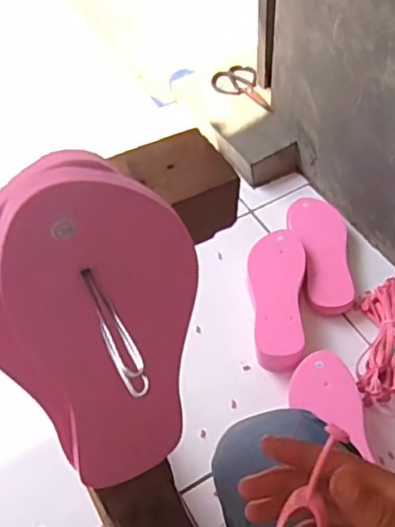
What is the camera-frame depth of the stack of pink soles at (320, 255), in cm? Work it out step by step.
Edge pixels: (307, 197), (341, 314)
True size parallel to the image plane ≈ 21.4 cm
Size in pixels = √((341 − 307)² + (314 − 197)²) = 122 px
Focal length ≈ 560 px
Distance from the camera = focal length × true size ÷ size in pixels = 560 × 21.4 ÷ 122 = 98.2 cm
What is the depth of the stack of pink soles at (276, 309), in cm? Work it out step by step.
Edge pixels: (277, 230), (277, 372)
True size parallel to the image plane ≈ 23.5 cm
Size in pixels = 372 − 230 = 142 px
Distance from the camera = focal length × true size ÷ size in pixels = 560 × 23.5 ÷ 142 = 92.7 cm
